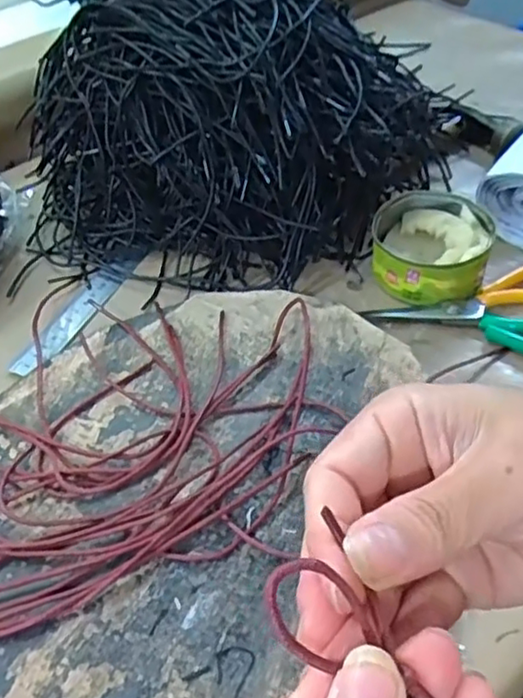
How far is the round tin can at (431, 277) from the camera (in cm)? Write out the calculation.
Endpoints: (372, 238), (495, 238)
Physical size ~ 9.0 cm
Apparent size = 495 - 372 = 123 px
Focal length ~ 650 px
Distance from the camera = focal length * physical size / apparent size = 650 * 9.0 / 123 = 47.6 cm
